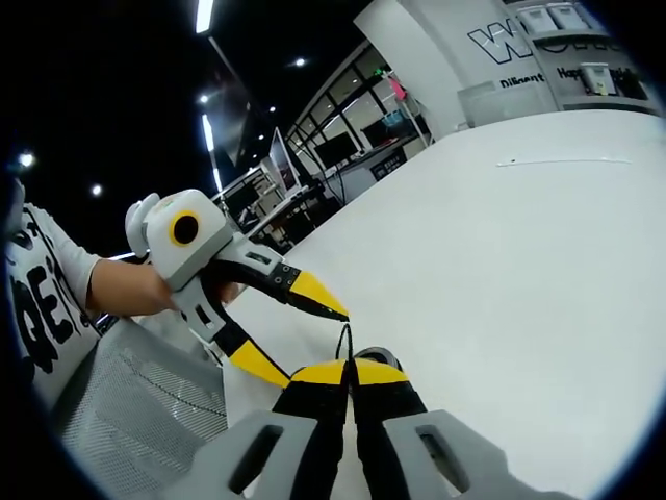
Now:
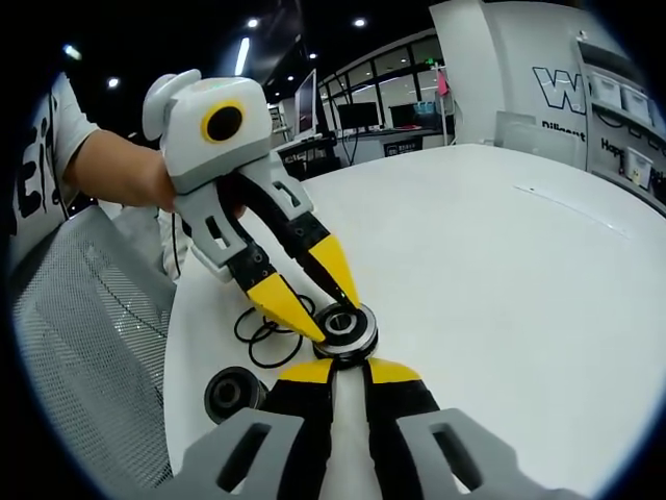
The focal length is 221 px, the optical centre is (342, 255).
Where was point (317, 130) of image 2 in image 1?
[302, 183]
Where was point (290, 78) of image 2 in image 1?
[261, 137]
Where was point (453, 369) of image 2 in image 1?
[471, 376]
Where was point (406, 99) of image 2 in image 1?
[373, 116]
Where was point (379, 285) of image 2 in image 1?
[391, 320]
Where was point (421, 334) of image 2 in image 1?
[437, 354]
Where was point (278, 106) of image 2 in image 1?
[260, 167]
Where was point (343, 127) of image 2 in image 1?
[327, 166]
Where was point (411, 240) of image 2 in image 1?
[412, 264]
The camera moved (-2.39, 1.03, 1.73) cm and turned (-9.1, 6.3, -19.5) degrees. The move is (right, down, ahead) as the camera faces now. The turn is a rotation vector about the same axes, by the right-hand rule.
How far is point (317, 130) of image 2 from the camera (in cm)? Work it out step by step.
Same point in image 1: (302, 183)
Lens distortion: too large to triangulate
Estimated depth ≈ 63.9 cm
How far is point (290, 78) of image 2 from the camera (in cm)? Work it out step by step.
Same point in image 1: (261, 137)
Lens distortion: too large to triangulate
Estimated depth ≈ 355.2 cm
